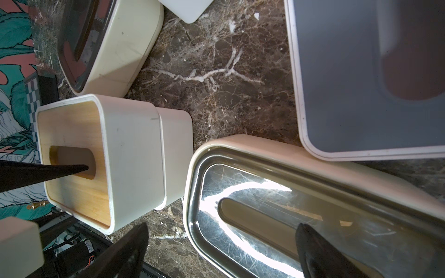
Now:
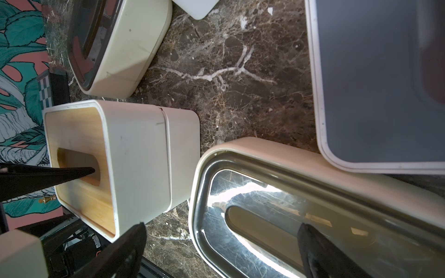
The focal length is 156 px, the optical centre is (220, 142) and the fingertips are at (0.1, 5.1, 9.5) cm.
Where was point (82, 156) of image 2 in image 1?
[76, 155]
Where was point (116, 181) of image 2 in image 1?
[113, 171]
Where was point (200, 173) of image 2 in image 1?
[194, 168]
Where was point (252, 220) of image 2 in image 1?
[244, 211]
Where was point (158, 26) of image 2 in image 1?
[150, 29]
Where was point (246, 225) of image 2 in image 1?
[237, 216]
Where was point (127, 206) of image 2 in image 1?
[123, 196]
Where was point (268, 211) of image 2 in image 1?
[257, 201]
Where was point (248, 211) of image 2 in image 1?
[239, 203]
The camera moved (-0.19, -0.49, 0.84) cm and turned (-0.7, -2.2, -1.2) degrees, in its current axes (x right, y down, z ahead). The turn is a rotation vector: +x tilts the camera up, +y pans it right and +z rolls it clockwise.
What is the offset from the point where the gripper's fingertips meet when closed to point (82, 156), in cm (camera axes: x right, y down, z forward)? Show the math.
Same point in image 1: (76, 155)
Lens distortion: small
With the camera's turn undone = (76, 155) rotated by (0.7, 2.2, 1.2) degrees = (87, 150)
Parallax in y = 150 - 156 = -6 px, too small to triangulate
Estimated depth ≈ 16.6 cm
Right of the camera = (x - centre x) * depth / focal length = (82 - 220) * 16.6 / 156 = -14.7 cm
Down from the camera = (y - centre y) * depth / focal length = (156 - 142) * 16.6 / 156 = 1.5 cm
From the fingertips = (right, down, depth) - fingertips = (-14.7, 1.5, 16.6) - (0.1, 5.1, 9.5) = (-14.8, -3.6, 7.1) cm
Would closing now pinch that exact spot? no
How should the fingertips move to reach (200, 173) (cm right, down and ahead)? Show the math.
Same point in image 1: (194, 168)
Lens distortion: small
With the camera's turn undone = (194, 168) rotated by (0.7, 2.2, 1.2) degrees = (200, 165)
Parallax in y = 165 - 173 = -8 px, too small to triangulate
Estimated depth ≈ 14.5 cm
Right of the camera ≈ -1.8 cm
Down from the camera ≈ 2.7 cm
From the fingertips = (right, down, depth) - fingertips = (-1.8, 2.7, 14.5) - (0.1, 5.1, 9.5) = (-1.9, -2.4, 5.0) cm
Would closing now pinch that exact spot? no
